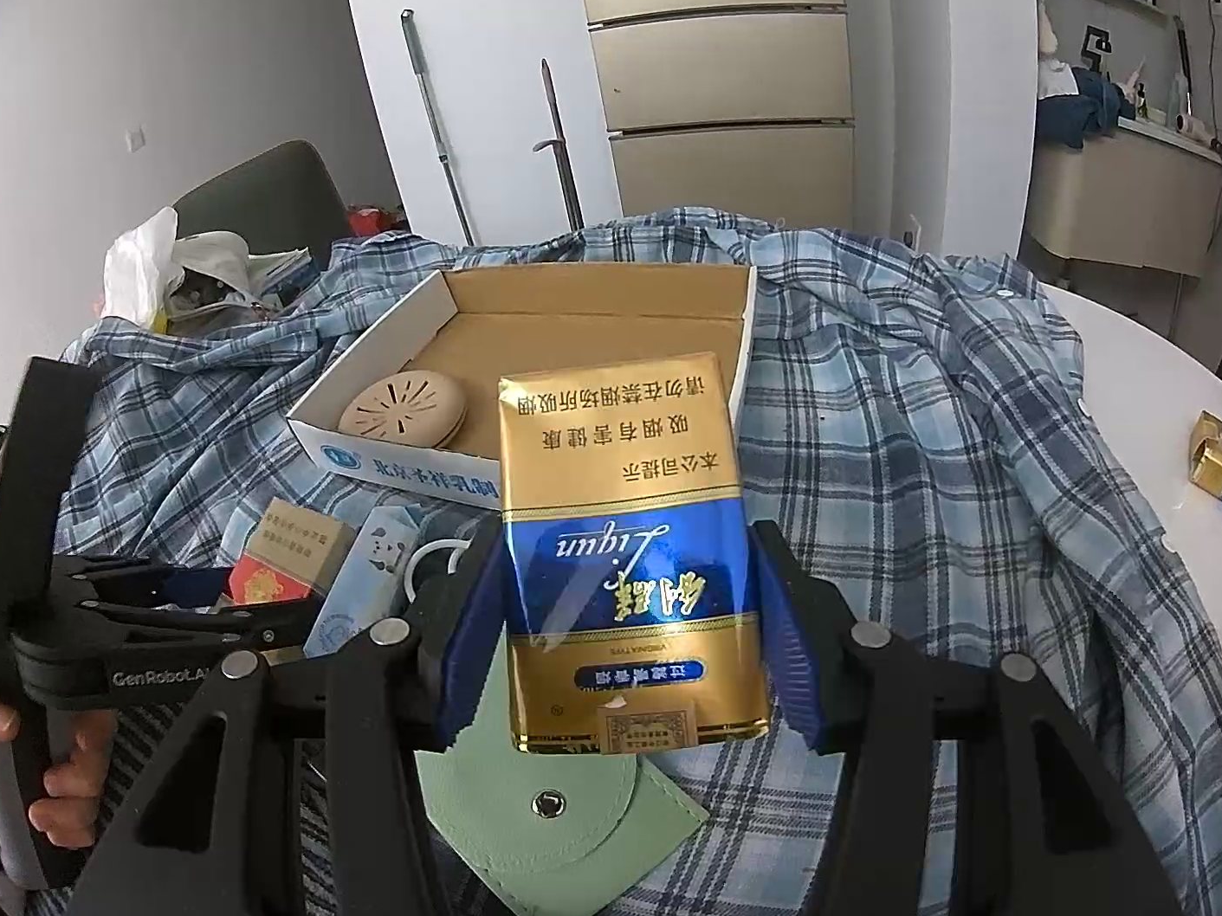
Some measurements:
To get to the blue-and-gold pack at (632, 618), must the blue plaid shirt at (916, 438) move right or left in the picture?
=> left
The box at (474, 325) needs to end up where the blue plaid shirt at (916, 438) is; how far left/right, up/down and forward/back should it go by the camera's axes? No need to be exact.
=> right 262 millimeters, then down 75 millimeters, then back 158 millimeters
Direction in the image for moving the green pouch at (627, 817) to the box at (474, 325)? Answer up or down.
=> up
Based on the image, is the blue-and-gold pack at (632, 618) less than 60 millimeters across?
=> yep
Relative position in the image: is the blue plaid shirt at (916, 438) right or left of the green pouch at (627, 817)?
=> right
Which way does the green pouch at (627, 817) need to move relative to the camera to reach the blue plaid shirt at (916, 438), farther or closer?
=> farther
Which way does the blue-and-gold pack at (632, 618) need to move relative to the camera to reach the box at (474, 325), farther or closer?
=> farther
